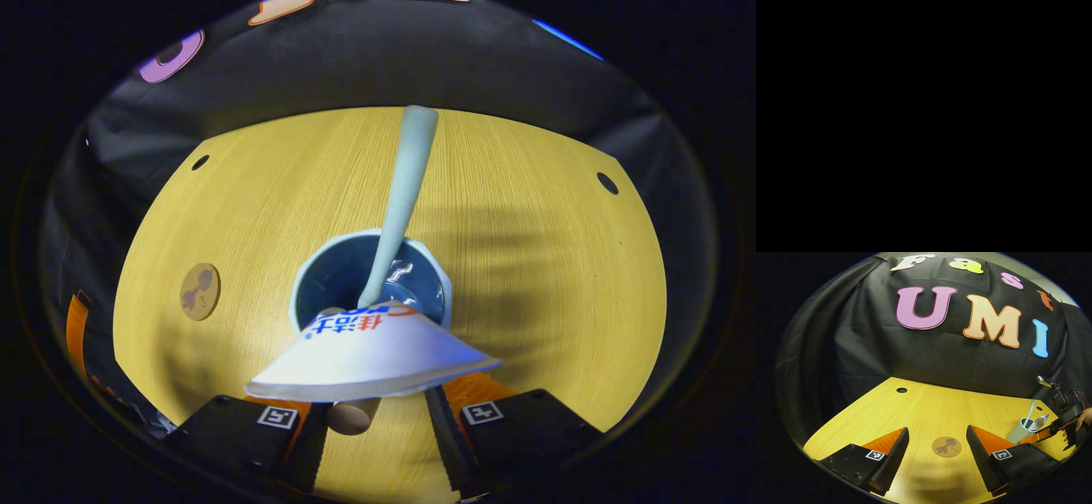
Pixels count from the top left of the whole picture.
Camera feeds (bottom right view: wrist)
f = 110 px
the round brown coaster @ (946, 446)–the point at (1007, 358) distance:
0.575 metres.
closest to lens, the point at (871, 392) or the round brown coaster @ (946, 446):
The round brown coaster @ (946, 446).
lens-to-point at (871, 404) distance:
0.401 metres.
